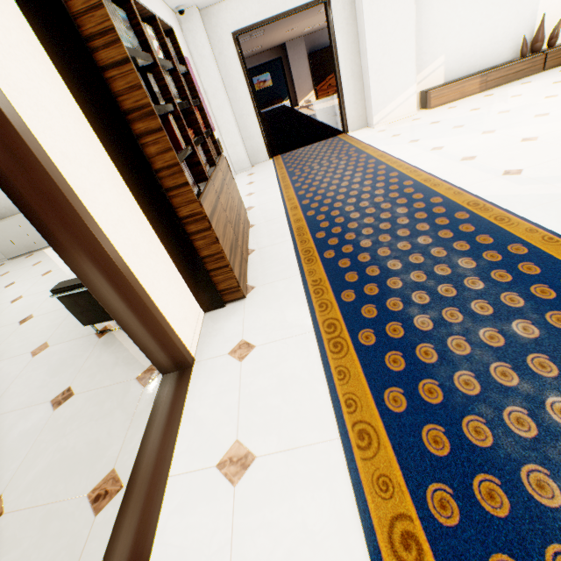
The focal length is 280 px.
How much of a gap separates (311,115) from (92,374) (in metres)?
12.4

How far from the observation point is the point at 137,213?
195 centimetres

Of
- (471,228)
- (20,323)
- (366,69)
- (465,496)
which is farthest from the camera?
(366,69)

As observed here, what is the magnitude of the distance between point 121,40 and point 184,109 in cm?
124

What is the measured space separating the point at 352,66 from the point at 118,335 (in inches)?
276

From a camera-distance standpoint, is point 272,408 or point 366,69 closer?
point 272,408

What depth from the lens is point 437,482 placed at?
1.14 m

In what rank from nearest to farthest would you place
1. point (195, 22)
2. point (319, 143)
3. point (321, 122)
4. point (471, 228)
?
1. point (471, 228)
2. point (195, 22)
3. point (319, 143)
4. point (321, 122)

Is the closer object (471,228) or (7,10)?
(7,10)

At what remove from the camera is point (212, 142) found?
3410 millimetres

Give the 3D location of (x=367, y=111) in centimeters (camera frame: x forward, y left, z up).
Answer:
(657, -204, 395)

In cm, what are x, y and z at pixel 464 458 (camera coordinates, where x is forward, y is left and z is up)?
(118, -77, -74)

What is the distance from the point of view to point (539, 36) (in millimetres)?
5906

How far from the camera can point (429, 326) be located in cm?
174

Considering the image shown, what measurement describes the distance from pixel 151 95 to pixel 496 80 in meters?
7.59

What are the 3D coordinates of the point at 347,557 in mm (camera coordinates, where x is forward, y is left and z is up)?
(1048, -251, -1036)

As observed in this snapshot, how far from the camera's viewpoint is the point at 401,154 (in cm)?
449

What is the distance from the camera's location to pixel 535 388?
4.28ft

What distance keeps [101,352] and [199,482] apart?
5.58 feet

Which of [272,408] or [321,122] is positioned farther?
[321,122]

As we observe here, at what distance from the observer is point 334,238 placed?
2.95 metres

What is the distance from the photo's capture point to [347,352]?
1.76 m

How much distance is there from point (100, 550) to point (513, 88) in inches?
346
